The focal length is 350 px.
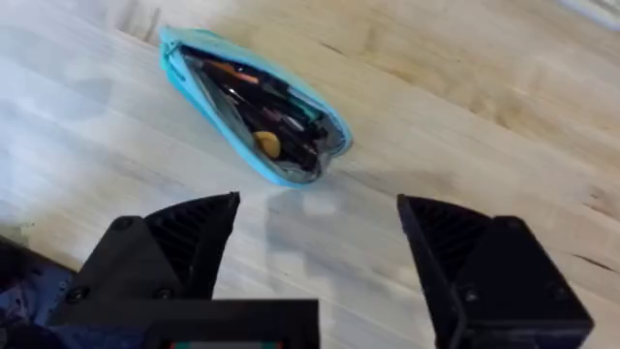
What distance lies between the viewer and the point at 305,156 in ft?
1.316

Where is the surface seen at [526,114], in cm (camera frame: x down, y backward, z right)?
(-6.6, -43.2, 25.9)

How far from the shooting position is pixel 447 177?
429 mm

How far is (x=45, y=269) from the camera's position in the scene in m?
0.417

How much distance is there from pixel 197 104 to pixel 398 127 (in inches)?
9.42

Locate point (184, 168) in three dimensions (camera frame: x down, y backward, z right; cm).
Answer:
(-0.1, -42.9, -15.7)

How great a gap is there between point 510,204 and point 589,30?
0.775 feet

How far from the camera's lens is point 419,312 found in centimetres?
42.4

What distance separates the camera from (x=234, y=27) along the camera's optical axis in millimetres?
434

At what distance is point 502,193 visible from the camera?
42.8cm

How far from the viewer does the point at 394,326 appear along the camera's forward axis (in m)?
0.424

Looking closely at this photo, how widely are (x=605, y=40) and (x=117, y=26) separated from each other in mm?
599

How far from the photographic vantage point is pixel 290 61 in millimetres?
433

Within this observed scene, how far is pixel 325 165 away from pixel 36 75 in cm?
37.0
